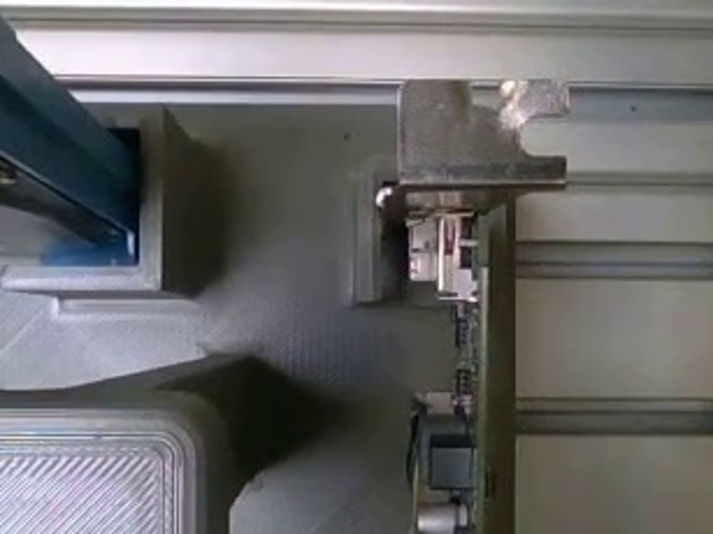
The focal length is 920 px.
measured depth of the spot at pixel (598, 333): 23 cm
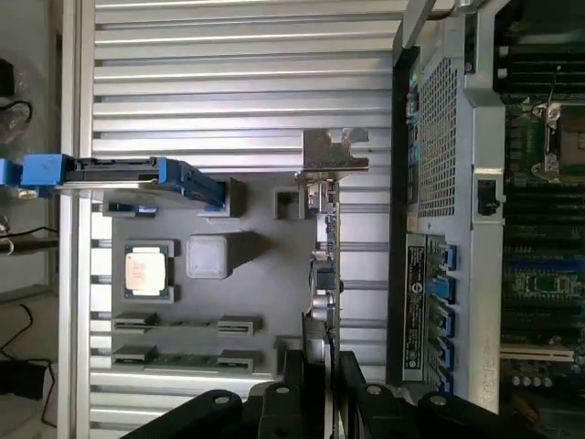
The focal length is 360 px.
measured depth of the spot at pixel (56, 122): 118 cm
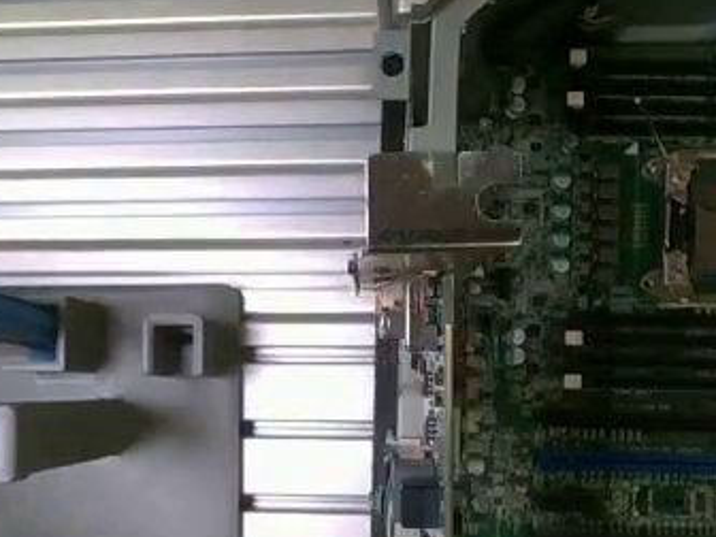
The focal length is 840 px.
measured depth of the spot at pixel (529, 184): 43 cm
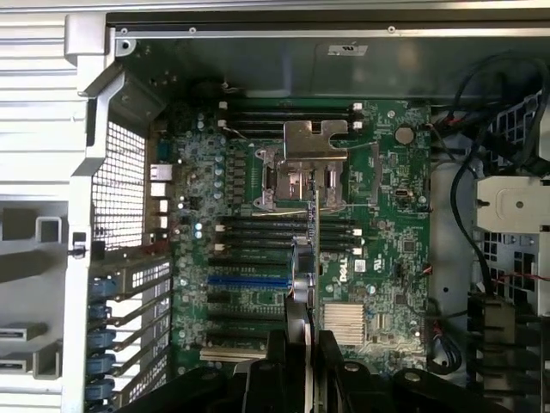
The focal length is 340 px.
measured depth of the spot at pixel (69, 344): 24 cm
